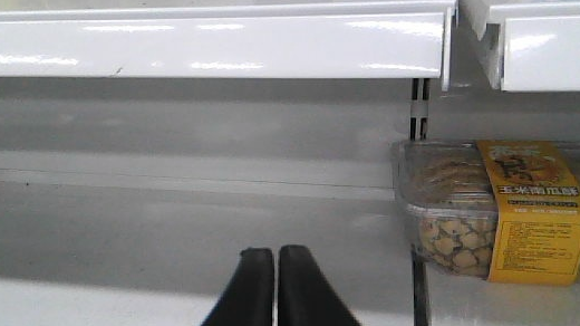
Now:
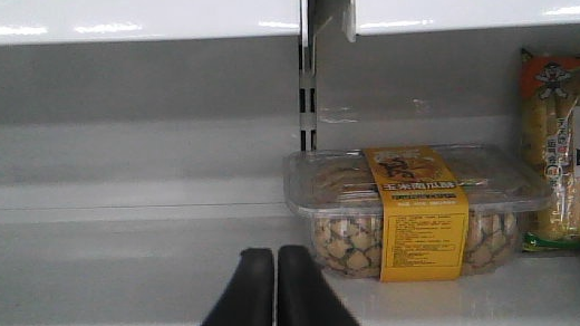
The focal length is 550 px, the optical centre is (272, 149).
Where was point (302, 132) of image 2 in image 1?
[412, 119]
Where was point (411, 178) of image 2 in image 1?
[529, 180]
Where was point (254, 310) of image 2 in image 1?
on the gripper
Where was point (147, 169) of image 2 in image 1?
[257, 147]
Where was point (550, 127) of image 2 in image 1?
out of view
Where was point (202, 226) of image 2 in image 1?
[307, 204]
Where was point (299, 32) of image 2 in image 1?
[439, 76]
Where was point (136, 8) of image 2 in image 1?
[280, 47]
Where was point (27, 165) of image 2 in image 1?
[148, 137]
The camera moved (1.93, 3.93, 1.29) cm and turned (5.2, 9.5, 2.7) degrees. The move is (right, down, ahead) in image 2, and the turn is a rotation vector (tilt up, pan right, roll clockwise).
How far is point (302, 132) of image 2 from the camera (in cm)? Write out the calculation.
Match in image 1: (412, 119)
Lens distortion: small
Corrected for the turn = (412, 119) rotated by (-5.2, -9.5, -2.7) degrees = (318, 165)
Parallax in y = 165 − 132 = 33 px
Pixels from centre = 165 − 149 = 16 px
Depth = (focal length × move down − pixels from centre × move ahead) ÷ parallax = (550 × 3.93 − 16 × 1.29) ÷ 33 = (2161.5 − 20.64) ÷ 33 = 2140.86 ÷ 33 = 64.9 cm
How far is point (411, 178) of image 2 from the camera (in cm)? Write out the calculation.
Match in image 1: (529, 180)
Lens distortion: small
Corrected for the turn = (529, 180) rotated by (-5.2, -9.5, -2.7) degrees = (429, 218)
Parallax in y = 218 − 178 = 40 px
Pixels from centre = 218 − 149 = 69 px
Depth = (focal length × move down − pixels from centre × move ahead) ÷ parallax = (550 × 3.93 − 69 × 1.29) ÷ 40 = (2161.5 − 89.01) ÷ 40 = 2072.49 ÷ 40 = 51.8 cm
